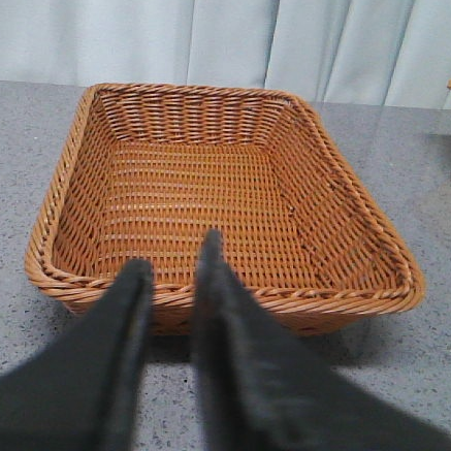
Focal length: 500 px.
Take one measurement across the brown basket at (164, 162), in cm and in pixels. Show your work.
Real size ≈ 24.0 cm
Edges: (42, 206), (382, 213)
Size in pixels = sqrt((382 - 42)^2 + (213 - 206)^2) = 340 px
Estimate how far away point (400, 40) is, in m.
0.735
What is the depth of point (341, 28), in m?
0.711
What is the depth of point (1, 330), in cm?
33.0
